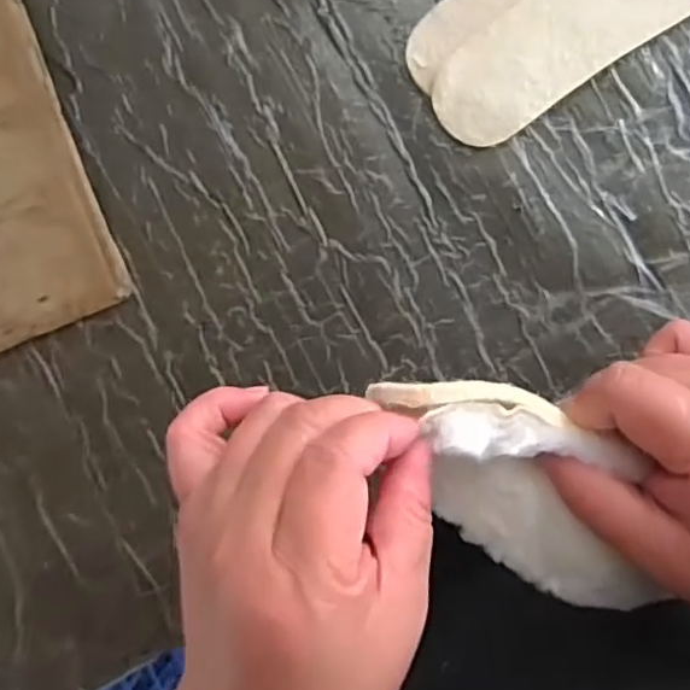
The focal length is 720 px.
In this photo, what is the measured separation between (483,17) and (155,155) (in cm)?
24.1

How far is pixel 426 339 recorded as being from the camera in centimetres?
46.9

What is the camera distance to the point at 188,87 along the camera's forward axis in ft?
1.571

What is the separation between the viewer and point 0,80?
481mm

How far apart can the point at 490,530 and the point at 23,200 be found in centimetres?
37.5

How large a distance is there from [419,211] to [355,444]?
0.256m

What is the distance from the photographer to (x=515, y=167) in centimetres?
44.1

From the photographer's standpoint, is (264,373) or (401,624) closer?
(401,624)

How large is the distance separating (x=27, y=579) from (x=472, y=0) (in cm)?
48.0

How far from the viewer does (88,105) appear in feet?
1.622

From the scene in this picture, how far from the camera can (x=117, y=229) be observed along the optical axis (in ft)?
1.639

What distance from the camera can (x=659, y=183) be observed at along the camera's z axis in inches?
16.68

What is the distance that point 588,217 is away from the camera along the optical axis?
435mm

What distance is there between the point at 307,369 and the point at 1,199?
0.234 metres

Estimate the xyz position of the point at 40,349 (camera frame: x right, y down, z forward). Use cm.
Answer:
(-20.1, -0.5, 51.8)

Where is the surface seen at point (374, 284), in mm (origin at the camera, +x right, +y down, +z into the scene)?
(21, -44, 472)

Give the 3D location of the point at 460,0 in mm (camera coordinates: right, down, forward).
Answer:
(76, -226, 427)

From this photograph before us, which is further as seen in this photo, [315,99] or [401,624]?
[315,99]

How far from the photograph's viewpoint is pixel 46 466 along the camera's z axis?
20.76 inches

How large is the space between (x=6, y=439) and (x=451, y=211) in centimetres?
33.4
